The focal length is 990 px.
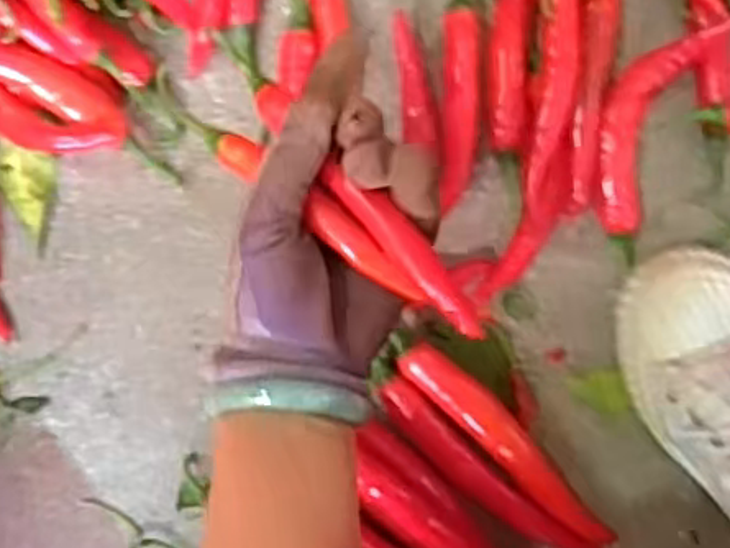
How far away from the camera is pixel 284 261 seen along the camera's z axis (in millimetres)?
384

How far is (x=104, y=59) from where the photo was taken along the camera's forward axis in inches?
20.17

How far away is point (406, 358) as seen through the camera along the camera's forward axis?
1.702 ft

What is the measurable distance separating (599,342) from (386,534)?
0.150 metres

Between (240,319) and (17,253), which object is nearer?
(240,319)

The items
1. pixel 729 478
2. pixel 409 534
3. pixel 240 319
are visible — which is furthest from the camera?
pixel 409 534

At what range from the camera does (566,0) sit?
510mm

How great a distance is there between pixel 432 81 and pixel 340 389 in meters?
0.209

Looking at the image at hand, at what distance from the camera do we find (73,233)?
21.32 inches

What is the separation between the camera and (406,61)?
1.735 ft

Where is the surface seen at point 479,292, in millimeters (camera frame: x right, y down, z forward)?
(60, 10, 529)

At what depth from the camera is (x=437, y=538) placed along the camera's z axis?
1.665ft

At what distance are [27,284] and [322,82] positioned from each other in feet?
0.745

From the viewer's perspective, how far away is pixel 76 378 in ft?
1.775

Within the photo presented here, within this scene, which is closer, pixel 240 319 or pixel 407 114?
pixel 240 319

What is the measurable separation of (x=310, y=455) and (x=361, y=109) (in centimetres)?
13.4

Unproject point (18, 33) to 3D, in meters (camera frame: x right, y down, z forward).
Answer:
(-0.179, -0.124, 0.502)

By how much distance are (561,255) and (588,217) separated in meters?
0.024

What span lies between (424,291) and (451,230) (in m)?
0.143

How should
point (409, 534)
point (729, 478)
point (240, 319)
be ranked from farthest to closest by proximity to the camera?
point (409, 534) → point (729, 478) → point (240, 319)

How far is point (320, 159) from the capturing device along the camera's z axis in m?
0.387

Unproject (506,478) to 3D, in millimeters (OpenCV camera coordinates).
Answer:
(72, 106, 517)
